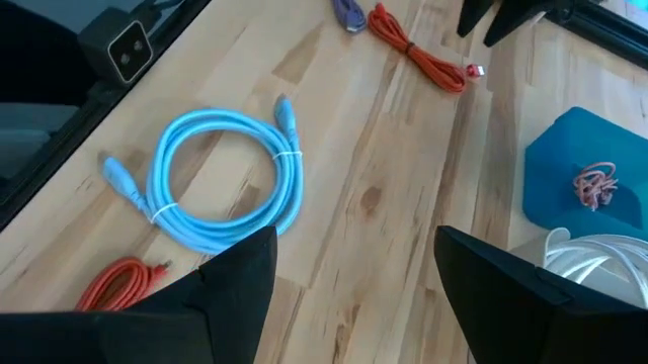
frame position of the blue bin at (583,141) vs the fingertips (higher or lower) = higher
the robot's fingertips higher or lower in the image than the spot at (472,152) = lower
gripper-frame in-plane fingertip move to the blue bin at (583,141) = 278 millimetres right, 30 millimetres down
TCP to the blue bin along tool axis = 269 millimetres
